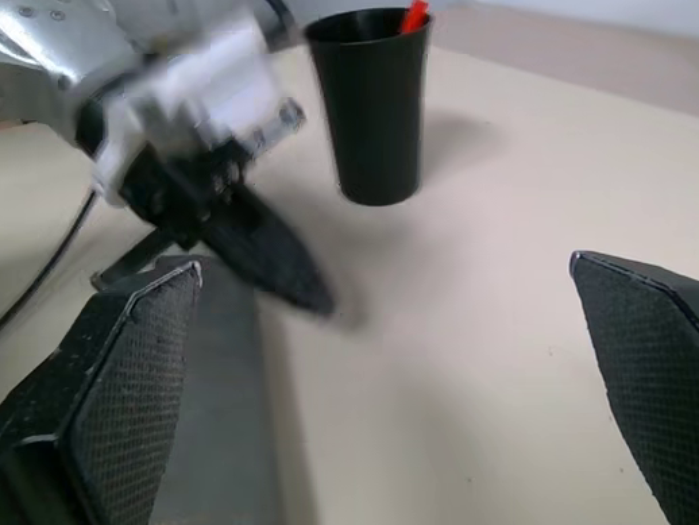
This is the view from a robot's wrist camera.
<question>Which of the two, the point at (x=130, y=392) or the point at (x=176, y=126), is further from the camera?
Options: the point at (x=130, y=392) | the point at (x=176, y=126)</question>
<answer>the point at (x=176, y=126)</answer>
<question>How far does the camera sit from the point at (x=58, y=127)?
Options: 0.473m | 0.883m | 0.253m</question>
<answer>0.253m</answer>
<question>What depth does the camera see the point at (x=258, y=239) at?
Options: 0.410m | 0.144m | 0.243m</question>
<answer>0.243m</answer>
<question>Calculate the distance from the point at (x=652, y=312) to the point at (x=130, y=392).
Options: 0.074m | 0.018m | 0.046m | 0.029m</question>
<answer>0.074m</answer>
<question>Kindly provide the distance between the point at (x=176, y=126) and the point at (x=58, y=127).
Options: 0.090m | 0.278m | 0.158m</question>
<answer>0.090m</answer>
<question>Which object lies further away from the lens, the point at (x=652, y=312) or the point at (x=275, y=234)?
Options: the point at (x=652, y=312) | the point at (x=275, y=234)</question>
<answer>the point at (x=275, y=234)</answer>
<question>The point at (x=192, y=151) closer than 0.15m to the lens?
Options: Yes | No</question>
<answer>No</answer>
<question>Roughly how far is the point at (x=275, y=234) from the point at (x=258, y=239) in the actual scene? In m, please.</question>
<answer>0.009m</answer>
